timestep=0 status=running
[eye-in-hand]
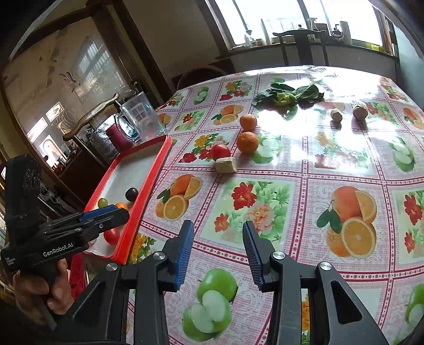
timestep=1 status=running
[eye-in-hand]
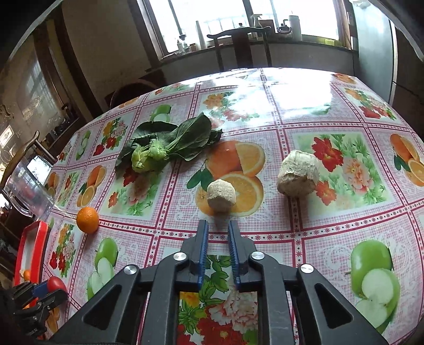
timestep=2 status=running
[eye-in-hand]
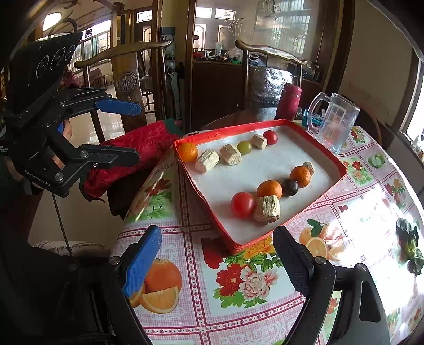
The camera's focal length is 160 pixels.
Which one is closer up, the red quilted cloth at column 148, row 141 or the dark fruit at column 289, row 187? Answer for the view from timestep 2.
the dark fruit
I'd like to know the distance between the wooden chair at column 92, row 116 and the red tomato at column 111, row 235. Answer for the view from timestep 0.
~80 cm
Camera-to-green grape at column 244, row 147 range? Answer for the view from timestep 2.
~29 cm
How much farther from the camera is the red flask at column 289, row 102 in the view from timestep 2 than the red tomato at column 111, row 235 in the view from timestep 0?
24 cm
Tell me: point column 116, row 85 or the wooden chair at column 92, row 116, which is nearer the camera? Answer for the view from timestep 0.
the wooden chair at column 92, row 116
